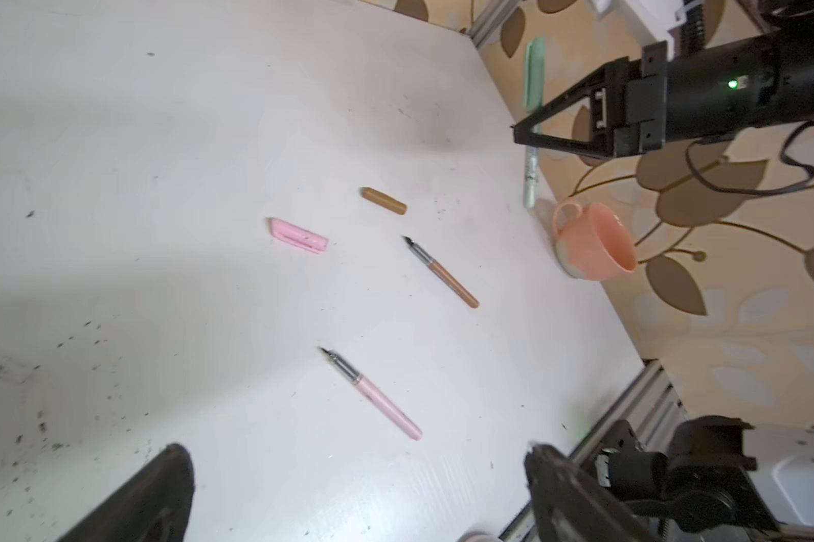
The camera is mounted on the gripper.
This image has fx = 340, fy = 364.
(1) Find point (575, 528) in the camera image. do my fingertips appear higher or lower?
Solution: higher
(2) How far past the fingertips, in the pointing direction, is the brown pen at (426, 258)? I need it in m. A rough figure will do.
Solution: about 0.31 meters
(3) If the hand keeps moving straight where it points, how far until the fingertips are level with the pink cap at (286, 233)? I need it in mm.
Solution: about 247 millimeters
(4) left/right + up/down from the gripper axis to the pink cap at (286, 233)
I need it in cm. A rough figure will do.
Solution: left 7 centimeters, down 3 centimeters
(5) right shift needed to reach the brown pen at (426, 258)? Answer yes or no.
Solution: yes
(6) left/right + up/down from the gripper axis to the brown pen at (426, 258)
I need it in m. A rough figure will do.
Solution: right 0.08 meters, down 0.09 meters
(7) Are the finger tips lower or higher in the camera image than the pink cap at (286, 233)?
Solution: lower
